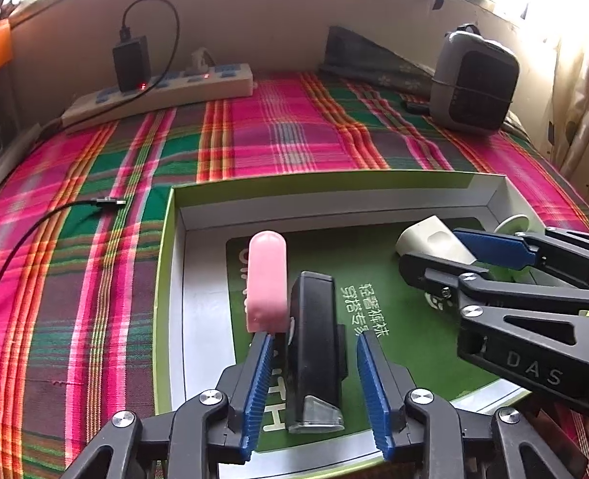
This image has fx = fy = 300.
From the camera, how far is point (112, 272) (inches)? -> 6.2
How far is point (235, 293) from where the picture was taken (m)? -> 0.152
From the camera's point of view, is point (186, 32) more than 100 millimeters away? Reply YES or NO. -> YES.
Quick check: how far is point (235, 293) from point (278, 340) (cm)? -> 3.7
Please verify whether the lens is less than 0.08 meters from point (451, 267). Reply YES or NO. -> NO.
